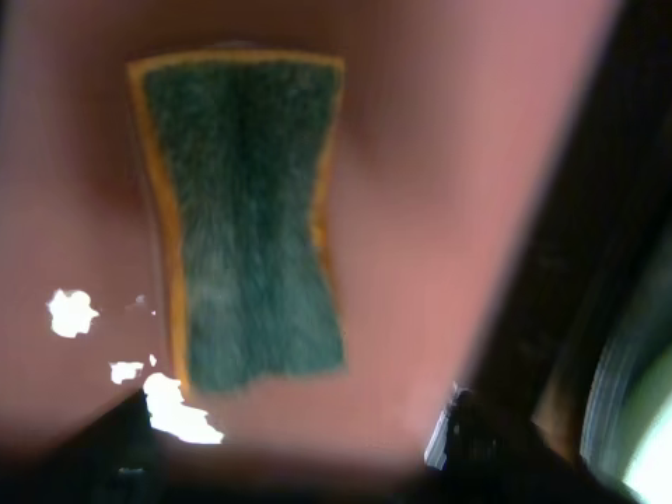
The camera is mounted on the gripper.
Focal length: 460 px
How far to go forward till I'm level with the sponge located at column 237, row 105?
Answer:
Approx. 32 millimeters.
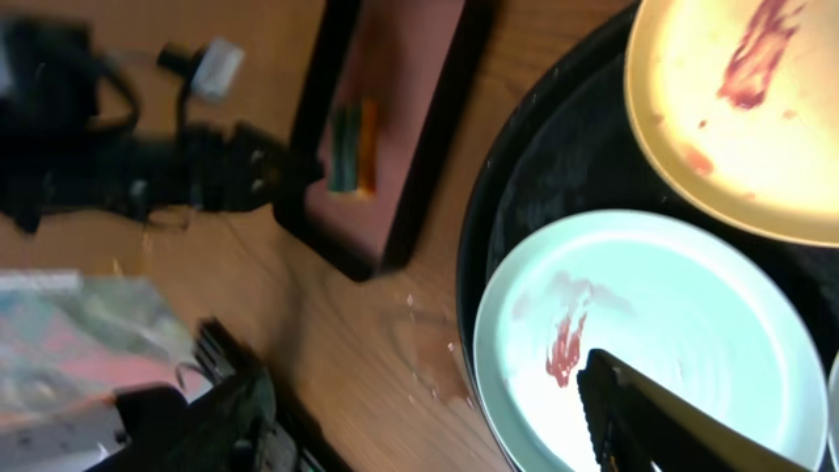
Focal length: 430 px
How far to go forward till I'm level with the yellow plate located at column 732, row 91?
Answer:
Approx. 157 millimeters.
